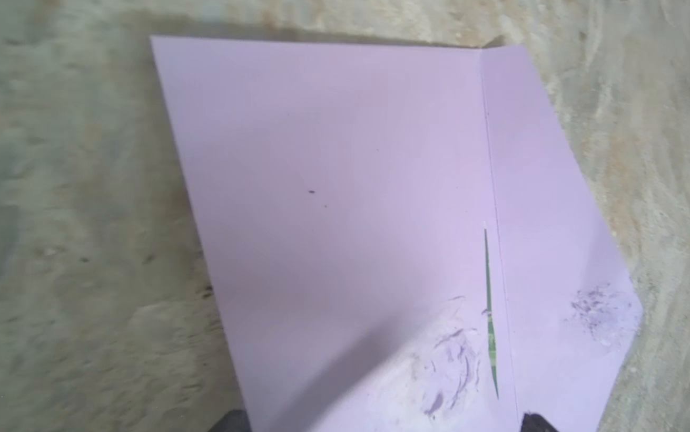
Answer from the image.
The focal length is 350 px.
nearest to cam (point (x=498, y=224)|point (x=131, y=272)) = Point (x=131, y=272).
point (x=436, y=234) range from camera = 13.0 cm.
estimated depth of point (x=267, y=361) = 10.8 cm.
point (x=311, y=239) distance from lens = 11.2 cm.
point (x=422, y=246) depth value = 12.8 cm.
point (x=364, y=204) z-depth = 11.8 cm.
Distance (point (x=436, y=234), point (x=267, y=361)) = 7.0 cm.
